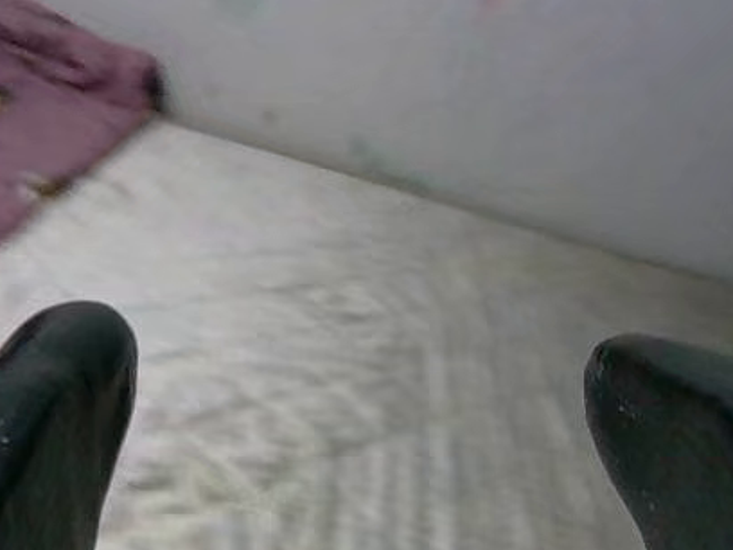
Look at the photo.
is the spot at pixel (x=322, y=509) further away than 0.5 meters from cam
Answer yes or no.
yes
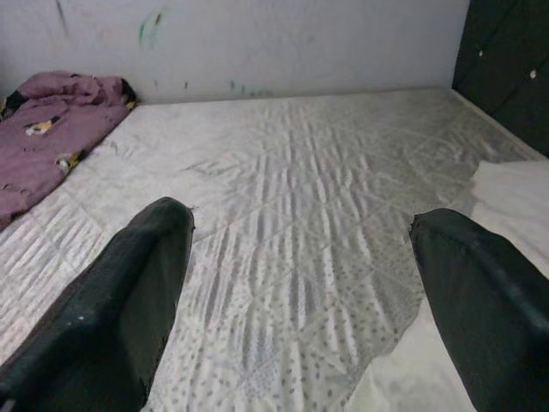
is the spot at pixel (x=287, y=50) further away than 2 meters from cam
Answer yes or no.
no
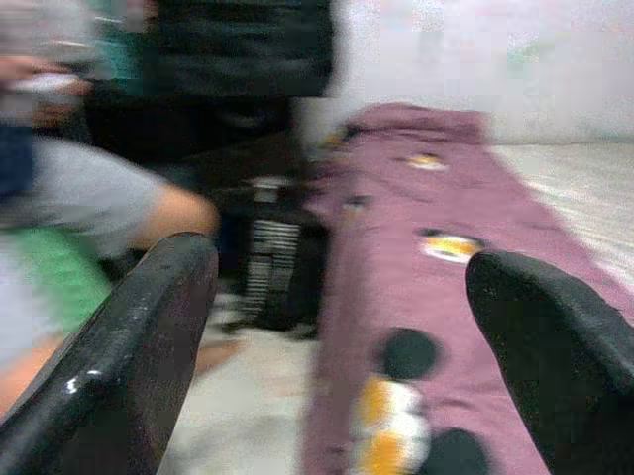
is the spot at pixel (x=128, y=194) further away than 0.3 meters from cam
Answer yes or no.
yes
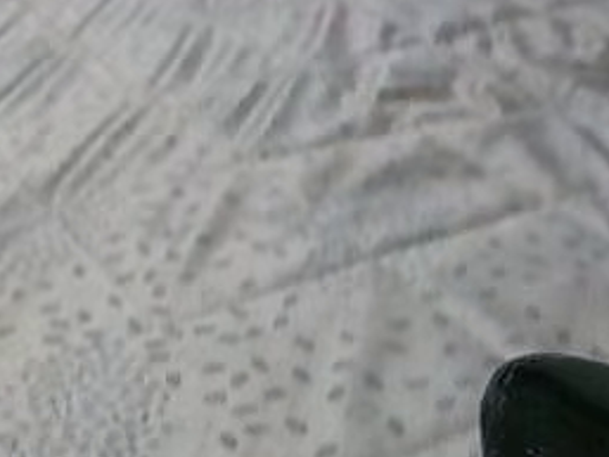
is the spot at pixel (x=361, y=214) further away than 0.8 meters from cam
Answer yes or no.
no
